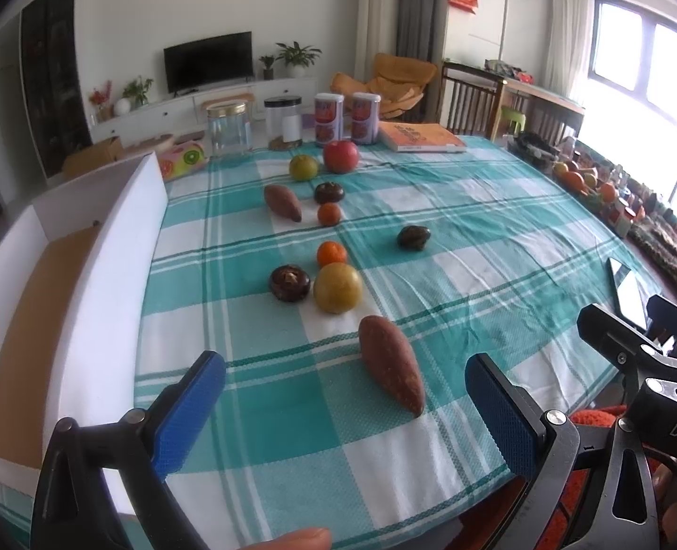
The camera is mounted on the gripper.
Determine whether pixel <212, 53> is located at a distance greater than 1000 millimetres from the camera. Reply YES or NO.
YES.
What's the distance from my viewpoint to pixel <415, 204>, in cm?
~44.2 centimetres.
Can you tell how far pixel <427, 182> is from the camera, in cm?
~50.2 centimetres.
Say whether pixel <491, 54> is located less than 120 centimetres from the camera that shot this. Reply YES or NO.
NO.
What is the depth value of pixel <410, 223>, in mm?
~407 millimetres.
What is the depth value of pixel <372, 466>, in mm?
~185 millimetres.
